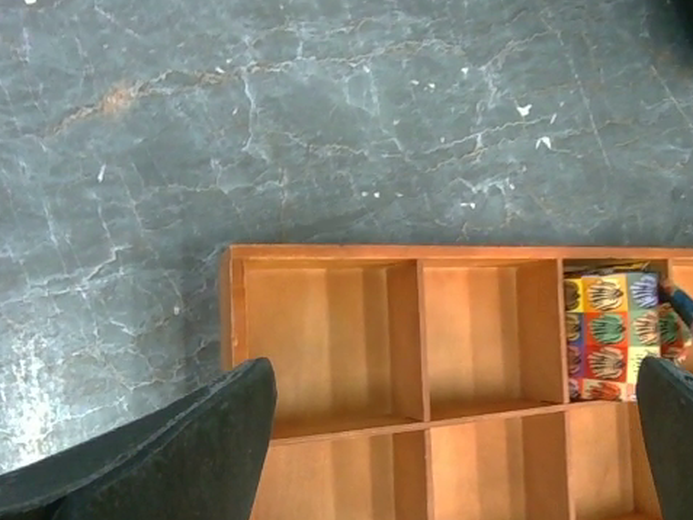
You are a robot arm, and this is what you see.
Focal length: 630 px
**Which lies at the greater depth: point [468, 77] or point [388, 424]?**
point [468, 77]

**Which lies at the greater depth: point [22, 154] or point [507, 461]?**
point [507, 461]

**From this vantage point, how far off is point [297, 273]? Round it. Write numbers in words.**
thirty-four centimetres

